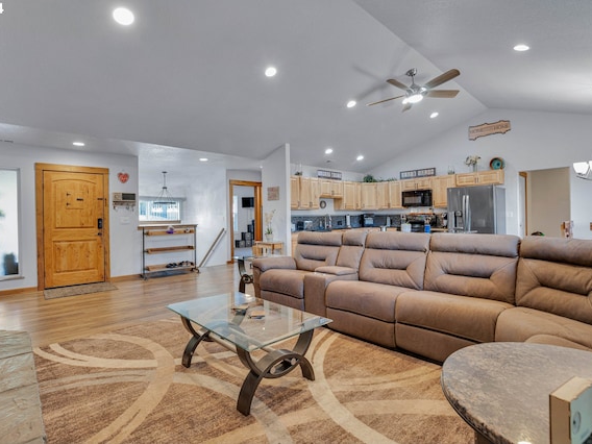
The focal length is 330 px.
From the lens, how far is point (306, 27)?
380 centimetres

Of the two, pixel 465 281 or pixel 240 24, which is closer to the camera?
pixel 465 281

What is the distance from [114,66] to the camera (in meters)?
3.68

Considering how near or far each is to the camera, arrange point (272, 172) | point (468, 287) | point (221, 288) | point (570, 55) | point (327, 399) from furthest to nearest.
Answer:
point (272, 172) → point (221, 288) → point (570, 55) → point (468, 287) → point (327, 399)

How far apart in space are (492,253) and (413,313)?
886 millimetres

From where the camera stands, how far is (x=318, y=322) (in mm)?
2398

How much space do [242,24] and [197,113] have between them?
5.68 ft

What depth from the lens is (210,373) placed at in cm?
251

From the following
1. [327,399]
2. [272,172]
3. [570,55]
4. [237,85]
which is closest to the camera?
[327,399]

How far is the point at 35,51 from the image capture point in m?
3.31

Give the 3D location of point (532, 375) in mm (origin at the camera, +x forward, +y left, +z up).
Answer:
(1153, -805, -525)

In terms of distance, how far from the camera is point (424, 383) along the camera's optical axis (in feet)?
7.66

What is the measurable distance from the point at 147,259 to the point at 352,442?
20.0 feet

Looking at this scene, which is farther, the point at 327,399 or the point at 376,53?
the point at 376,53

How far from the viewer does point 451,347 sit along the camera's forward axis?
250 centimetres

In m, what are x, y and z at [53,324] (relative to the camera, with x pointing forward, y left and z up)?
(3.70, 2.73, -1.16)

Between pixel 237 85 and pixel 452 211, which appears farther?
pixel 452 211

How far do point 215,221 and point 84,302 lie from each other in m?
4.30

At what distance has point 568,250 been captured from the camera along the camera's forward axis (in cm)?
244

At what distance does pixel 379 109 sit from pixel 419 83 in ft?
2.69

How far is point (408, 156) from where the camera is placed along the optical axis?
8.69m

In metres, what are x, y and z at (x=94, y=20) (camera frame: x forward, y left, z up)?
(3.11, 1.91, 1.91)

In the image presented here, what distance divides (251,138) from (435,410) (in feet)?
16.7
